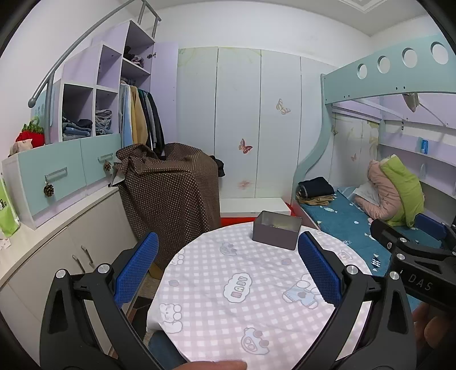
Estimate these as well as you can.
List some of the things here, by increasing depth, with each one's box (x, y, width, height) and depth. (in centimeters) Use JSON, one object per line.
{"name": "gray storage box", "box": [252, 211, 50, 39], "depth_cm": 47.9}
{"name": "brown polka dot cloth", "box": [115, 143, 106, 127], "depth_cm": 86.4}
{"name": "hanging jacket", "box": [131, 86, 17, 58], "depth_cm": 103.9}
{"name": "blue bed sheet", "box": [301, 192, 140, 117], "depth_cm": 112.4}
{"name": "hanging jacket", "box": [147, 92, 18, 64], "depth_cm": 133.6}
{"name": "folded dark clothing", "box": [298, 177, 36, 22], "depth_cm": 140.6}
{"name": "folded dark clothing", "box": [210, 155, 15, 22], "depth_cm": 146.5}

